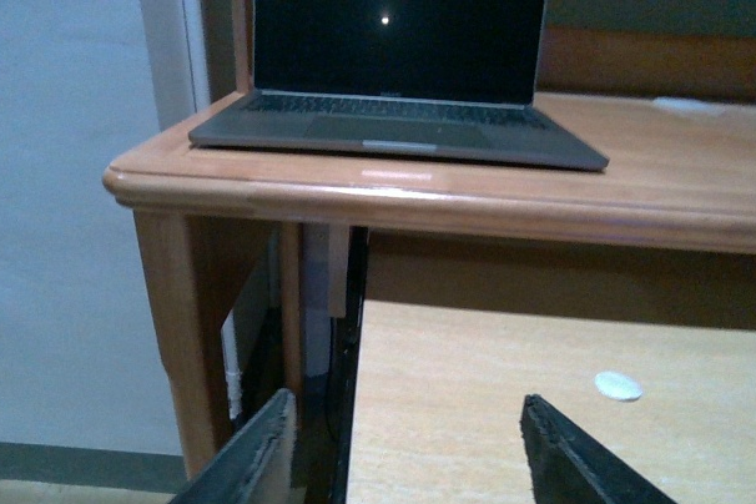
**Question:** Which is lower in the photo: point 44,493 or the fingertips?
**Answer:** point 44,493

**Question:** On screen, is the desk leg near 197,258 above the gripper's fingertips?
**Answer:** yes

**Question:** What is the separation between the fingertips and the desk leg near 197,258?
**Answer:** 29.2 cm

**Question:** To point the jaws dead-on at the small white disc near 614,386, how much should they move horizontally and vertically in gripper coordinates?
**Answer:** 13.5 cm to the right, 11.1 cm down

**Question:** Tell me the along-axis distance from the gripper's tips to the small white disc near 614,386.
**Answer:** 14.5 cm

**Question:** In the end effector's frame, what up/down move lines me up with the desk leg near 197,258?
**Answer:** 8.0 cm down

